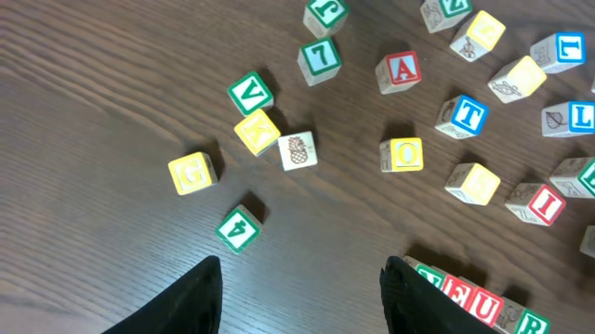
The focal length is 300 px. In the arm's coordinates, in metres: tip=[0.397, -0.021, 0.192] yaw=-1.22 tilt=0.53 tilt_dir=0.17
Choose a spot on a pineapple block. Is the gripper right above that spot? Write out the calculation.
Pineapple block: pixel (297, 151)
Spot straight below the gripper: (276, 214)
Error right in the picture ≈ 0.017 m
Error up in the picture ≈ 0.058 m
Picture right, in the arm's axes = (cos(yaw), sin(yaw)) = (cos(-1.22), sin(-1.22)) = (0.344, -0.939)
Picture up, in the arm's axes = (-sin(yaw), cos(yaw)) = (0.939, 0.344)
Move = error right * picture right + error up * picture up = 0.017 * (0.344, -0.939) + 0.058 * (0.939, 0.344) = (0.060, 0.004) m
Goal = tip + move = (0.397, -0.021) + (0.060, 0.004) = (0.457, -0.017) m
Distance to move = sqrt(0.060^2 + 0.004^2) = 0.060 m
Lined up (within 0.02 m)? 0.060 >= 0.02, so no
